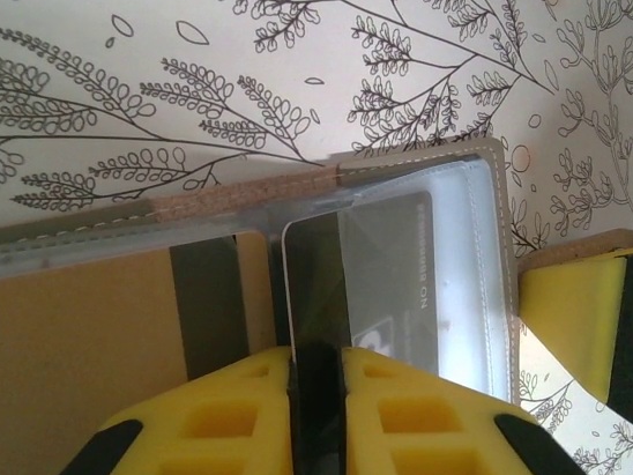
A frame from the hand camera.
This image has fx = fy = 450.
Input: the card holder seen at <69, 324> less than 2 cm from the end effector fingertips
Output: no
